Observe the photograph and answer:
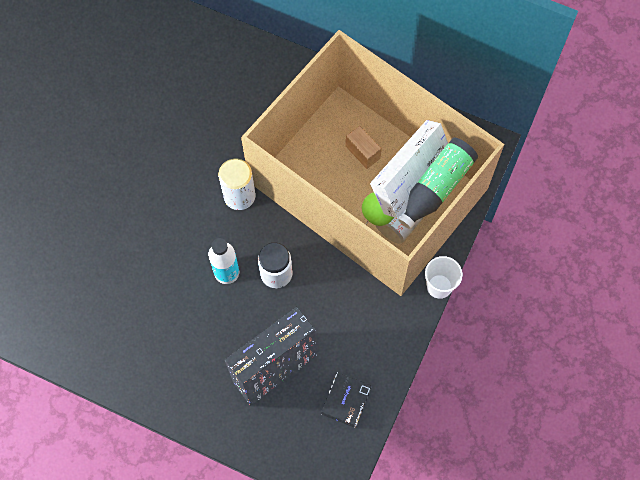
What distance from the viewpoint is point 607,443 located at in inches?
109.15

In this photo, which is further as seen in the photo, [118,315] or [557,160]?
[557,160]

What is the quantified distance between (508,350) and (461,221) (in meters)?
0.77

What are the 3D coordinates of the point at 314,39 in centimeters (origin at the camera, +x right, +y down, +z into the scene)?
(-1.3, -46.9, 248.5)

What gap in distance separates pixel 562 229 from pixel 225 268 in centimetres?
125.6

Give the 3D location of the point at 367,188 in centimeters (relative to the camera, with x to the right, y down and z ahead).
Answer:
(9.9, -10.8, 222.2)

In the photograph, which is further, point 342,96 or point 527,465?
point 527,465

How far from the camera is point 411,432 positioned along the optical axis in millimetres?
2785

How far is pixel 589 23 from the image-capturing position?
319.8 cm

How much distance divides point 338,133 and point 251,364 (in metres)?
0.60

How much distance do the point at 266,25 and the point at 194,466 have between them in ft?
3.74

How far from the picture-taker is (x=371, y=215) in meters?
2.07

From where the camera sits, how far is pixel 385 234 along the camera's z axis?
7.116 feet

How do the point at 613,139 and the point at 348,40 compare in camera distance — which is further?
the point at 613,139

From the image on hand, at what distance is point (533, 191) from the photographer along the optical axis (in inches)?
118.67

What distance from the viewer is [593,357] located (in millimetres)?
2850

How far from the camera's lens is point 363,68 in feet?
7.06
